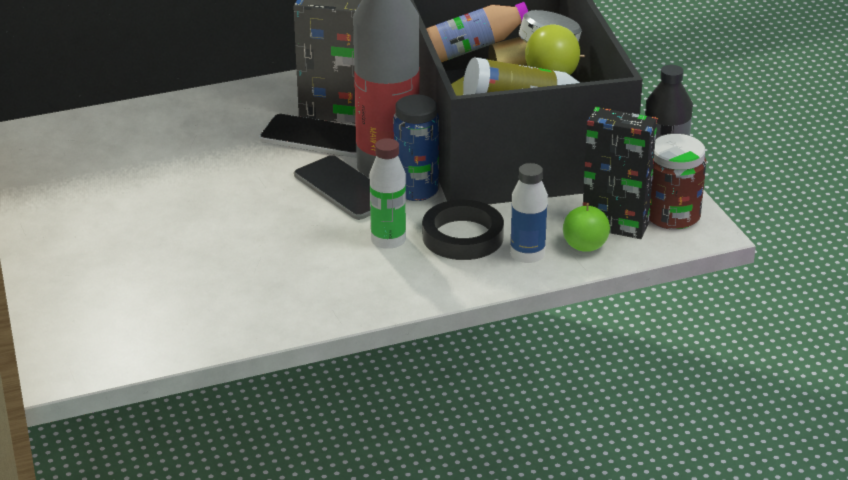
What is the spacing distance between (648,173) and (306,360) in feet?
1.670

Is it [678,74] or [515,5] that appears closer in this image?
[678,74]

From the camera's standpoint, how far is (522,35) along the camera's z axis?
2573mm

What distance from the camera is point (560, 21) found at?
2583 mm

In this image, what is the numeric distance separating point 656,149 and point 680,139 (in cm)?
4.3

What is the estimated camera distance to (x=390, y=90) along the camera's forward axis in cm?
243.4

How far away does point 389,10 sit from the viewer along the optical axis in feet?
7.813

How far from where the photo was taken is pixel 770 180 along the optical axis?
3.806 metres

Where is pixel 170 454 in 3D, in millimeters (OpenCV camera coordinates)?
(-431, 365, 3090)

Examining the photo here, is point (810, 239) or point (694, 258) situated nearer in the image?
point (694, 258)

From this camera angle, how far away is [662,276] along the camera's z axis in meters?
2.357

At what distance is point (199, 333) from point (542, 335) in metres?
1.240

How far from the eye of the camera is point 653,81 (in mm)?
4155

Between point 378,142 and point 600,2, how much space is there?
7.432 feet

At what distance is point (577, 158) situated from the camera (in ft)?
8.054

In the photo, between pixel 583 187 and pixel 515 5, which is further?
pixel 515 5

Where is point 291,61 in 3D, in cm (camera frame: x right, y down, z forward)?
(-21.8, -29.4, 299.0)

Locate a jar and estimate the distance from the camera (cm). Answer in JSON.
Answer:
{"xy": [677, 181], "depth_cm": 236.7}
